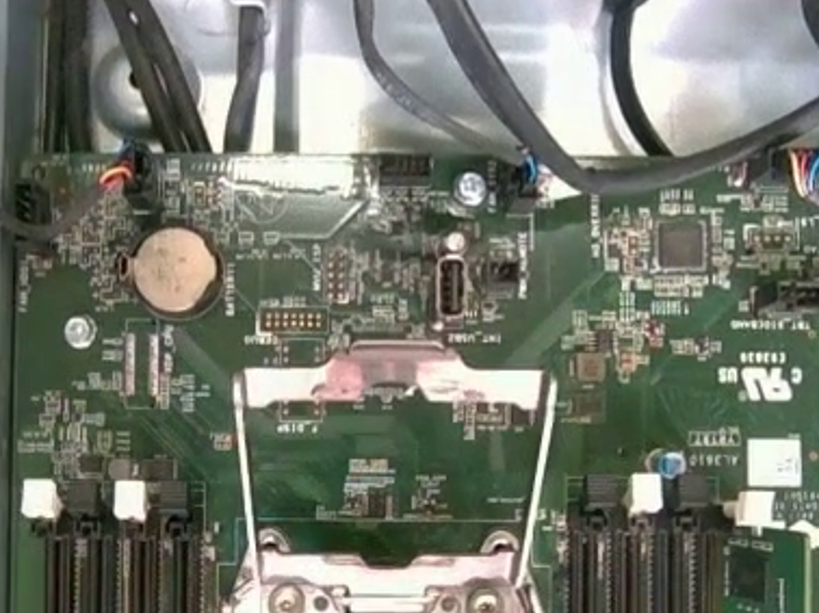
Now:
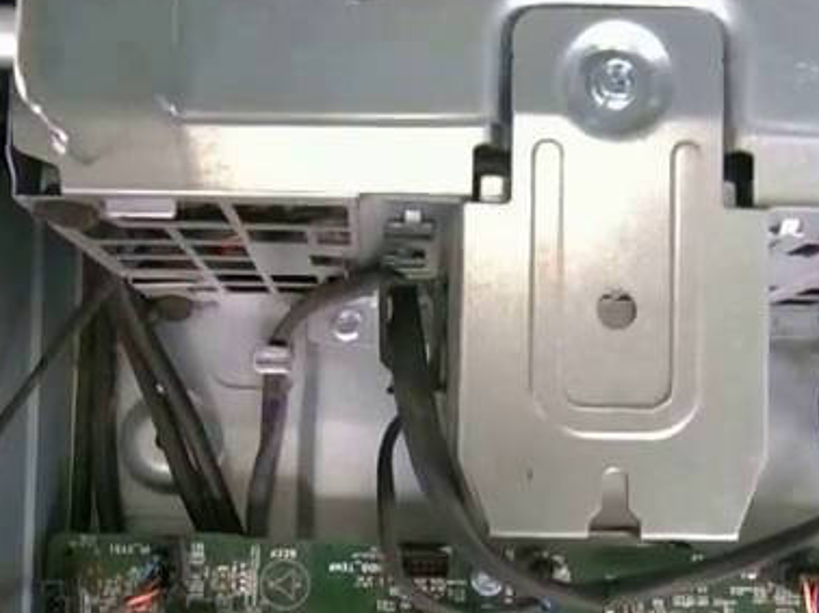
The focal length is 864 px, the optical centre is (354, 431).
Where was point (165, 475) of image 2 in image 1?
[141, 118]
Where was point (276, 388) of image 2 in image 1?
[252, 27]
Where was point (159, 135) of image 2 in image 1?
out of view
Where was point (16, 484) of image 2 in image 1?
out of view
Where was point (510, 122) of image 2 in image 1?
out of view
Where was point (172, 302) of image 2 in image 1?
out of view
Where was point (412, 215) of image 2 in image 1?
out of view
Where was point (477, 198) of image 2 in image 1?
out of view
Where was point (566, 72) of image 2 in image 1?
out of view
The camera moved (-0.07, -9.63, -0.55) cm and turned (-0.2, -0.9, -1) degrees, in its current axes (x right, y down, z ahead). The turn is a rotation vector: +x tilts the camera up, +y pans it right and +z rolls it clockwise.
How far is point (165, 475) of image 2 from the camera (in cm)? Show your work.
Same point in image 1: (141, 118)
Lens distortion: small
Corrected for the turn = (141, 118) rotated by (0.2, 0.9, 1) degrees = (161, 112)
Shift in y = 112 - 475 = -363 px
Pixels from centre = 112 - 431 = -319 px
Depth = (focal length * move down - pixels from centre * move ahead) / shift = (864 * (-9.63) - (-319) * (-0.55)) / (-363) = (-8320.32 - 175.45) / (-363) = -8495.77 / (-363) = 23.4 cm
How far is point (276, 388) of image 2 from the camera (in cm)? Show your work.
Same point in image 1: (252, 27)
Lens distortion: small
Corrected for the turn = (252, 27) rotated by (0.2, 0.9, 1) degrees = (273, 22)
Shift in y = 22 - 388 = -366 px
Pixels from centre = 22 - 431 = -409 px
Depth = (focal length * move down - pixels from centre * move ahead) / shift = (864 * (-9.63) - (-409) * (-0.55)) / (-366) = (-8320.32 - 224.95) / (-366) = -8545.27 / (-366) = 23.3 cm
